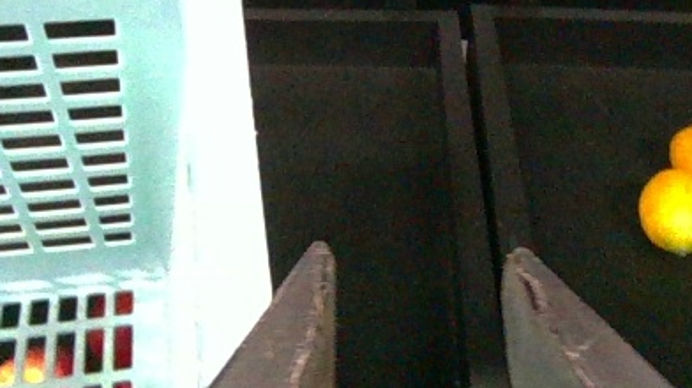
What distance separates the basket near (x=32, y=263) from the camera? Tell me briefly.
14.2 inches.

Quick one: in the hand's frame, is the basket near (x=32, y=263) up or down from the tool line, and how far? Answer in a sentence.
Move the gripper 7.0 inches down.

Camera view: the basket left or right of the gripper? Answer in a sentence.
I'd say left.

